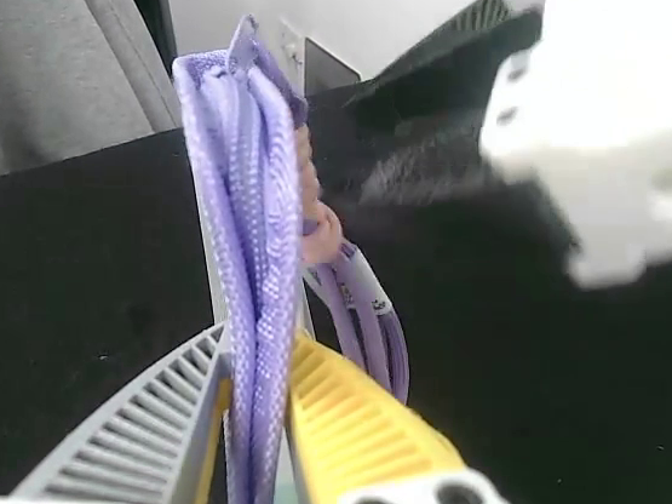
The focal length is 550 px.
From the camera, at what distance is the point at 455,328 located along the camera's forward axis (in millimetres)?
295

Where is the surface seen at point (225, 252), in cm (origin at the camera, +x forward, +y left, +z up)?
(11.3, 2.3, 0.0)

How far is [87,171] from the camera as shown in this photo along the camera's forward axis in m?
0.423

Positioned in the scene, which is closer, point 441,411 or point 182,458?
point 182,458

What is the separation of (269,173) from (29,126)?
1.863 ft

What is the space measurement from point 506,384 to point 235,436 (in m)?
0.187

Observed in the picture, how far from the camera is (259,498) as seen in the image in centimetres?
11.4

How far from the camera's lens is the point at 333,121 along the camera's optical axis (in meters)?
0.452

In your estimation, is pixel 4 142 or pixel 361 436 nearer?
pixel 361 436

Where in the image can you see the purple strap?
[373, 328]

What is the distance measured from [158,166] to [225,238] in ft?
1.120

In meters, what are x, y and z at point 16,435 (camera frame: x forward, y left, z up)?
(0.256, 0.152, -0.087)

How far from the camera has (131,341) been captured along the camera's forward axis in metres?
0.298

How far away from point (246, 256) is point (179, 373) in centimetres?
2.8

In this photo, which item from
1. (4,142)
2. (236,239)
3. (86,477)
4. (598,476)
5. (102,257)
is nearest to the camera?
(86,477)

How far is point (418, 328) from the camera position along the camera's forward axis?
298 mm

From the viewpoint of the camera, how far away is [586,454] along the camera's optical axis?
0.239 m

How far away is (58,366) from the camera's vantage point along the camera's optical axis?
28.7 centimetres
